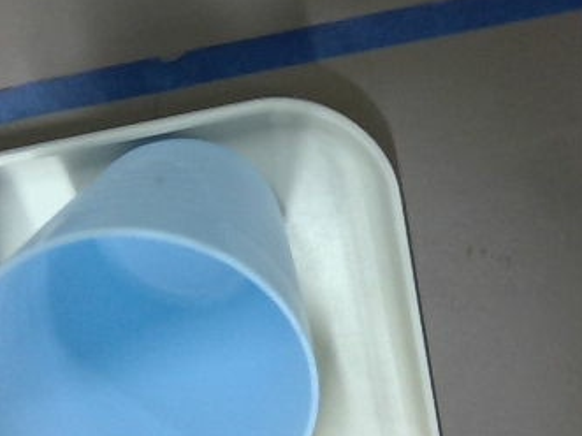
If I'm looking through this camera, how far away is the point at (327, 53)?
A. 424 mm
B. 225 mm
B. 225 mm
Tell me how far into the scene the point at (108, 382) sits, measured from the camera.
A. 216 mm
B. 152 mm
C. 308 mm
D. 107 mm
A. 216 mm
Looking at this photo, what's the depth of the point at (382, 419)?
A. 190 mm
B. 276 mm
B. 276 mm
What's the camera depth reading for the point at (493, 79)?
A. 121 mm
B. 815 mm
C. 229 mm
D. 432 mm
C. 229 mm
